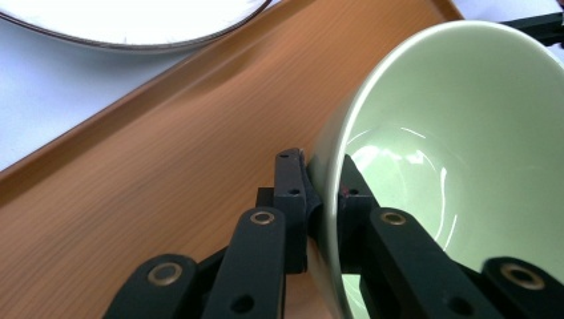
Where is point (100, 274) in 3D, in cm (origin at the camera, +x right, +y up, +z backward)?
(-7.9, -5.0, -12.4)

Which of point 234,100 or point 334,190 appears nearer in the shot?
point 334,190

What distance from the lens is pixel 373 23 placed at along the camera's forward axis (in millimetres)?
222

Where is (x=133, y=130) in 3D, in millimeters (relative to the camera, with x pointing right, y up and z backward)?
(-73, 14, -141)

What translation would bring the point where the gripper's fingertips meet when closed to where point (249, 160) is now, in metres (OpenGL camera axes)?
(-0.028, 0.007, -0.047)

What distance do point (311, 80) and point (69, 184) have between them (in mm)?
143

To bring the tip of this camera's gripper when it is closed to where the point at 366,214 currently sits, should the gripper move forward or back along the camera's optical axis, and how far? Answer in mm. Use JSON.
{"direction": "back", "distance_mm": 38}

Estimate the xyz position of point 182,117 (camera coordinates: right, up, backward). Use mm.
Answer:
(-52, 22, -151)

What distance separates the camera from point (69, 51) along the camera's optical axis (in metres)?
0.139

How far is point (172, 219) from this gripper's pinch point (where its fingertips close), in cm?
7.1

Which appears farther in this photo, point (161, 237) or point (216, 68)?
point (216, 68)

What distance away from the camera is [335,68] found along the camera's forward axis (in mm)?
198

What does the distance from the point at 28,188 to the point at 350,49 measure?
200 mm

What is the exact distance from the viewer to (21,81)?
129 millimetres

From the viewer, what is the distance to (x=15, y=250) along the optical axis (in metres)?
0.115

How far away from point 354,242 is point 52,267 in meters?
0.124

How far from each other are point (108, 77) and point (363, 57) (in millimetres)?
164

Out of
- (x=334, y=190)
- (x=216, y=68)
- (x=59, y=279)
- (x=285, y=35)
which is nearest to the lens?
(x=334, y=190)

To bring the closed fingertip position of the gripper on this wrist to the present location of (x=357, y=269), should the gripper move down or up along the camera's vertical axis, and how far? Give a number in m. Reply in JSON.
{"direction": "down", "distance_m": 0.022}

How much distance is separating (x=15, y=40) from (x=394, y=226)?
0.176 m

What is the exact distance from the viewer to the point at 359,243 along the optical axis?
77 mm

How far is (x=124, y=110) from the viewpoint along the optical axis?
134 mm

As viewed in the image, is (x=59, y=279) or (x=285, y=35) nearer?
(x=59, y=279)

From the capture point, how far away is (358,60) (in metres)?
0.208

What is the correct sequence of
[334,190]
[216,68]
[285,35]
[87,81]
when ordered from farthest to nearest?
1. [285,35]
2. [216,68]
3. [87,81]
4. [334,190]

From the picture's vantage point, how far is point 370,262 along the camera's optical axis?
0.071 metres

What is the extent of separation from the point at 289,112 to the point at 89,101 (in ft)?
0.343
